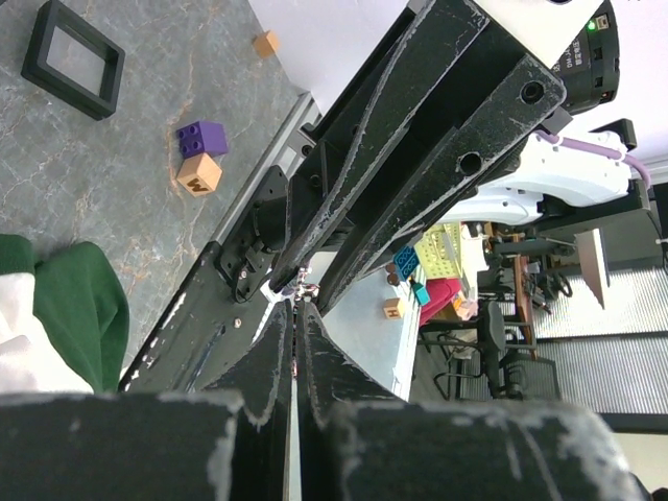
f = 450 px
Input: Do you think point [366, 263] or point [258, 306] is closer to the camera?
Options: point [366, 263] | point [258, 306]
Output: point [366, 263]
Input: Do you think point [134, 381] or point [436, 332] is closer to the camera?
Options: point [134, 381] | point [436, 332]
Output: point [134, 381]
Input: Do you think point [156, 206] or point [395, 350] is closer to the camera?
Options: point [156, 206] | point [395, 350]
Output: point [156, 206]
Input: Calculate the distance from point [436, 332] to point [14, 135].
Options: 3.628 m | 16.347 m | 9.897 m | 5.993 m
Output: 3.628 m
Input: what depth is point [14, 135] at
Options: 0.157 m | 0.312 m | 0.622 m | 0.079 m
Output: 0.312 m
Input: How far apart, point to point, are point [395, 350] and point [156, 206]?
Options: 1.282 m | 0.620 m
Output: 0.620 m
